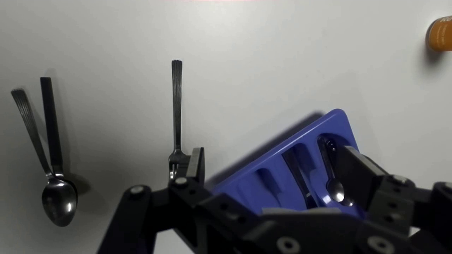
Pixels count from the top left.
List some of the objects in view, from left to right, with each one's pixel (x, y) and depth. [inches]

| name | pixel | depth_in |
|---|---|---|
| metal spoon | [59, 198] | 12.3 |
| metal fork | [175, 158] | 14.0 |
| blue cutlery tray | [267, 181] | 16.0 |
| metal spoon | [335, 189] | 17.3 |
| orange bottle | [439, 38] | 15.9 |

